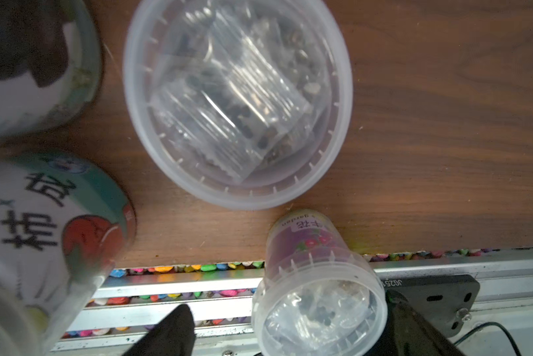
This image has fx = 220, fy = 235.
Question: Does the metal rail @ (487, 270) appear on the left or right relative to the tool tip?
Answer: right

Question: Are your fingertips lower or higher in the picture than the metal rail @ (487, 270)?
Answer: lower

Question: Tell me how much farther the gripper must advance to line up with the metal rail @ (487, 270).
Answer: around 9.8 centimeters

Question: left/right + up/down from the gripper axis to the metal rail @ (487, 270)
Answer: right 18.6 centimeters, down 6.9 centimeters

